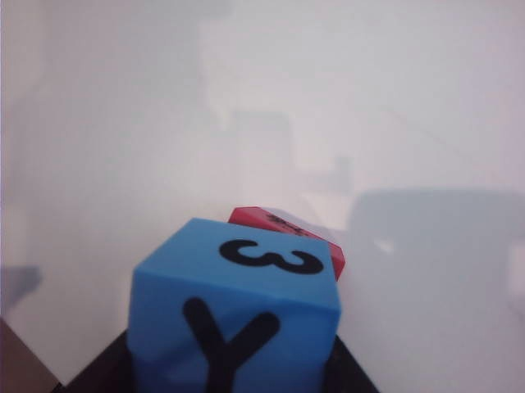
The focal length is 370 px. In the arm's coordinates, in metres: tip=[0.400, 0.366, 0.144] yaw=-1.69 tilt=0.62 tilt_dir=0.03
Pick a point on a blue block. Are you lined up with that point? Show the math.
Blue block: at (235, 309)
Going straight down, the gripper lands at: (232, 340)
Offset right in the image ≈ 0.002 m
Offset up in the image ≈ 0.008 m
Image right, in the arm's axes = (cos(yaw), sin(yaw)) = (cos(-1.69), sin(-1.69)) = (-0.119, -0.993)
Image up, in the arm's axes = (-sin(yaw), cos(yaw)) = (0.993, -0.119)
Move = offset right × image right + offset up × image up = 0.002 × (-0.119, -0.993) + 0.008 × (0.993, -0.119) = (0.008, -0.003) m
New position = tip + move = (0.400, 0.366) + (0.008, -0.003) = (0.408, 0.363) m
Distance to move = √(0.008² + (-0.003)²) = 0.009 m
Lined up (within 0.02 m)? 0.009 < 0.02, so yes
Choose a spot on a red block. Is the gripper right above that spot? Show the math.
Red block: at (256, 217)
Going straight down, the gripper lands at: (232, 340)
Offset right in the image ≈ -0.006 m (measured in the arm's xy plane; from this camera angle, the point appears right of the landing spot)
Offset up in the image ≈ 0.032 m
Image right, in the arm's axes = (cos(yaw), sin(yaw)) = (cos(-1.69), sin(-1.69)) = (-0.119, -0.993)
Image up, in the arm's axes = (-sin(yaw), cos(yaw)) = (0.993, -0.119)
Move = offset right × image right + offset up × image up = -0.006 × (-0.119, -0.993) + 0.032 × (0.993, -0.119) = (0.032, 0.002) m
New position = tip + move = (0.400, 0.366) + (0.032, 0.002) = (0.432, 0.368) m
Distance to move = √(0.032² + 0.002²) = 0.032 m
Lined up (within 0.02 m)? 0.032 ≥ 0.02, so no
